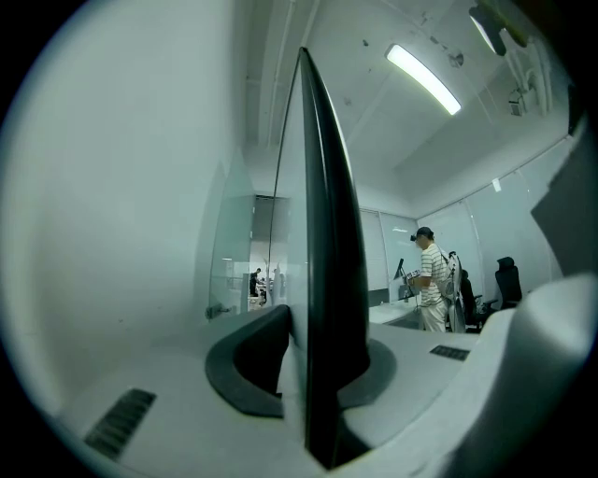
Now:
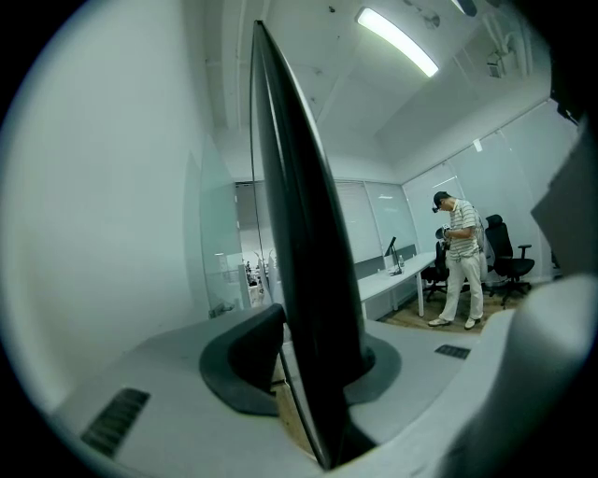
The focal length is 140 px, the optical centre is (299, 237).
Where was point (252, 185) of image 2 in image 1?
[272, 200]
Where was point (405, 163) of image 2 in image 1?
[421, 199]
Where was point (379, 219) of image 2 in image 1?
[389, 251]
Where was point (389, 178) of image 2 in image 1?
[404, 212]
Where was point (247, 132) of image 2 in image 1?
[275, 151]
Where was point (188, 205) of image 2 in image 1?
[211, 207]
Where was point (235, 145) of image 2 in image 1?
[263, 161]
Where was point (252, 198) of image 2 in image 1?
[270, 212]
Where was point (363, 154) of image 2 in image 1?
[382, 186]
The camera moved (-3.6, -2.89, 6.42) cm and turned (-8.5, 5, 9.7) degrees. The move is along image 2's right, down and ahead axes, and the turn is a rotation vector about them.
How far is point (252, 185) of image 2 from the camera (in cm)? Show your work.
Same point in image 1: (272, 200)
Lens distortion: small
Corrected for the turn = (272, 200) rotated by (8.5, -5, -9.7) degrees = (249, 182)
Shift in x = 249 - 252 = -3 px, too small to triangulate
Estimated depth ≈ 175.1 cm
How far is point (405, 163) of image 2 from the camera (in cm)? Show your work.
Same point in image 1: (421, 199)
Lens distortion: too large to triangulate
Estimated depth ≈ 226.2 cm
